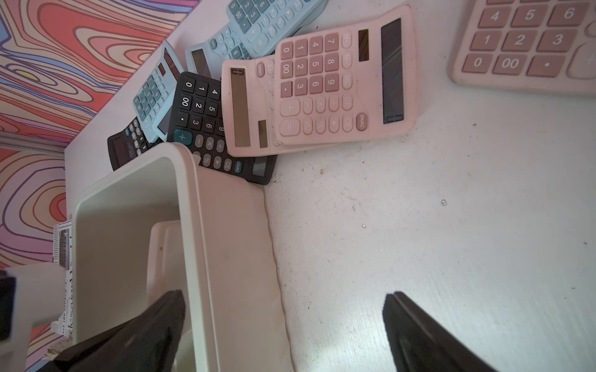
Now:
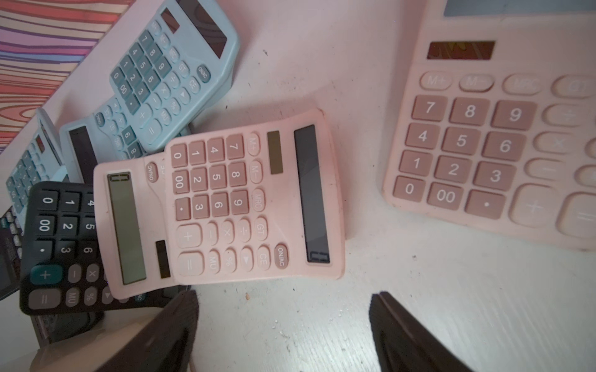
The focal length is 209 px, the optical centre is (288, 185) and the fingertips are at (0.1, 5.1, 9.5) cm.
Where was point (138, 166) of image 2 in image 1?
[250, 65]
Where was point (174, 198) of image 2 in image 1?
[280, 82]
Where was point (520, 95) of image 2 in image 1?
out of view
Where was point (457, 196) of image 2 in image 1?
[521, 62]
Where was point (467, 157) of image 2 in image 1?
[534, 29]
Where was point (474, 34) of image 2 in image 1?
out of view
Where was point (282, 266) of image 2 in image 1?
[361, 129]
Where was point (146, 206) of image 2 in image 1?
[254, 93]
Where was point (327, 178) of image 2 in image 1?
[408, 55]
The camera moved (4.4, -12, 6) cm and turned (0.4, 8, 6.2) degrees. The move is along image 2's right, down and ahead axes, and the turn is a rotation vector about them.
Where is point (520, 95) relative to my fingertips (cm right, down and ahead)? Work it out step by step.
Match in image 1: out of view, so can't triangulate
Estimated depth: about 12.2 cm
Right of the camera: about 13.6 cm
Down from the camera: about -4.9 cm
From the fingertips = (right, down, depth) - fingertips = (13.6, -4.9, 12.2) - (0.1, 5.1, 9.5) = (13.5, -10.0, 2.7) cm
Would the fingertips close on that exact spot? no
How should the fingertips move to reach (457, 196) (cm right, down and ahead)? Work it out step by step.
Match in image 1: (521, 62)
Lens distortion: small
Without the rotation = (521, 62) rotated by (-0.4, -8, -6.2) degrees = (451, 59)
Shift in y = 59 - 196 = -137 px
Pixels from centre = 59 - 185 = -126 px
Depth = (focal length * move down - pixels from centre * move ahead) / shift = (209 * (-12) - (-126) * 6) / (-137) = (-2508 - (-756)) / (-137) = -1752 / (-137) = 12.8 cm
Right of the camera = (x - centre x) * depth / focal length = (457 - 288) * 12.8 / 209 = 10.4 cm
Down from the camera = (y - centre y) * depth / focal length = (196 - 185) * 12.8 / 209 = 0.7 cm
From the fingertips = (right, down, depth) - fingertips = (10.4, 0.7, 12.8) - (0.1, 5.1, 9.5) = (10.3, -4.4, 3.3) cm
Would the fingertips close on that exact spot? no
